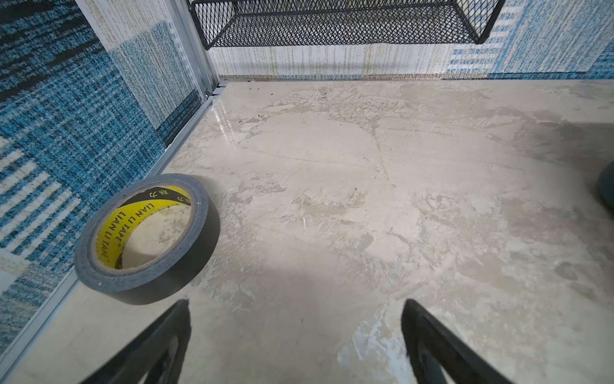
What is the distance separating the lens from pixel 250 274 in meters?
0.17

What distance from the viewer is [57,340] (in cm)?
15.8

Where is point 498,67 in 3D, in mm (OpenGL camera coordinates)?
(317, 176, -337)

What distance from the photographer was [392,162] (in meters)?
0.23

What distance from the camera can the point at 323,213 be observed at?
0.20m

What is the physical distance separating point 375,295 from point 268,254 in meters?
0.09

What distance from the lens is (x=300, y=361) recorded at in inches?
5.42

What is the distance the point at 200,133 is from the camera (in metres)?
0.31

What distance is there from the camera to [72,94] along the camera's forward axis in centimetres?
23.5

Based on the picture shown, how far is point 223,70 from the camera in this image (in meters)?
0.40

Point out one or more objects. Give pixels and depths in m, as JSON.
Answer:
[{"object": "grey tape roll", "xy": [143, 236], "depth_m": 0.204}]

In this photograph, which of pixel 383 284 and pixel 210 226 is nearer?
pixel 383 284

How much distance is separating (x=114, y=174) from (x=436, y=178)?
0.39 metres

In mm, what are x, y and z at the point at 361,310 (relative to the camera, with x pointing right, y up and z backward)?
(45, -82, -152)

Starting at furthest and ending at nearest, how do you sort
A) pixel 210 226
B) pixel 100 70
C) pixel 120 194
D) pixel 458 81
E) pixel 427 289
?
pixel 458 81
pixel 100 70
pixel 120 194
pixel 210 226
pixel 427 289

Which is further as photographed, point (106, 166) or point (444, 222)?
point (106, 166)

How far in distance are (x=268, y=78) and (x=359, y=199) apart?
11.71 inches

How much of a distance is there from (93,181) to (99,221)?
11.2cm
